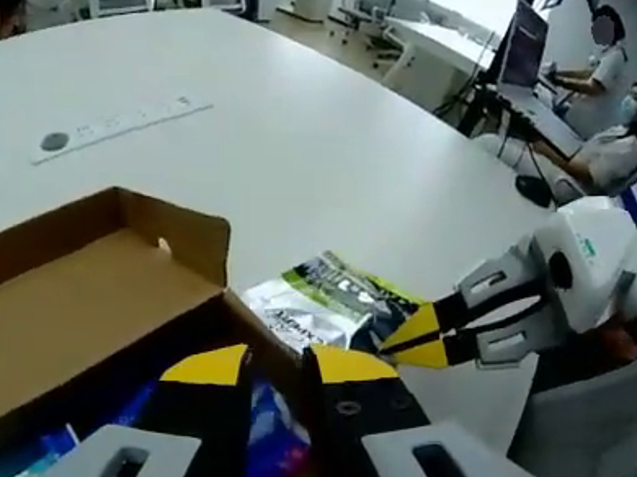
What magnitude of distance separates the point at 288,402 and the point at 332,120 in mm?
476

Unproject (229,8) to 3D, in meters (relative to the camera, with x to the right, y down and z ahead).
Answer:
(-0.740, -1.980, 2.448)

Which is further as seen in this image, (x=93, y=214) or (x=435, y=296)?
(x=435, y=296)

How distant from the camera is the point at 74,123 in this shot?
1.194 feet

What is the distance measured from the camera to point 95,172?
32.5 cm

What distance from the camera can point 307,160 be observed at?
0.455 m

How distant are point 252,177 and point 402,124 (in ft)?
1.203

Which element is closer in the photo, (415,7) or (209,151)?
(209,151)

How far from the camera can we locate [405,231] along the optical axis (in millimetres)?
417

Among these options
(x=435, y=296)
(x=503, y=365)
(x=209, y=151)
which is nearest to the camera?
(x=503, y=365)

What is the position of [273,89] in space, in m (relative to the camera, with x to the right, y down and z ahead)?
(-0.079, -0.270, 0.582)

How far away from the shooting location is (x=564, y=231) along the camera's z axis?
0.507 feet

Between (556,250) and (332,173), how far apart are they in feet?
1.067

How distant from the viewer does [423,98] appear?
2.667 metres

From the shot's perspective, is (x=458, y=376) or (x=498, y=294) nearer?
(x=498, y=294)

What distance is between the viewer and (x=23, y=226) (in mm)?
198

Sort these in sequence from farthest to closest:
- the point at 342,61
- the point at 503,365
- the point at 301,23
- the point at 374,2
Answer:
the point at 301,23
the point at 374,2
the point at 342,61
the point at 503,365

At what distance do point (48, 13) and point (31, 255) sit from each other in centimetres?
294.9

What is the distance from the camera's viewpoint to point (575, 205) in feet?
0.512

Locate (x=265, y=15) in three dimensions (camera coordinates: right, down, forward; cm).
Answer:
(-59.6, -269.3, 353.6)

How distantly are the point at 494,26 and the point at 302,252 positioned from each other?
4.795 meters

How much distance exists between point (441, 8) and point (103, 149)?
4.889m

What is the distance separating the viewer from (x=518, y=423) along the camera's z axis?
273 millimetres
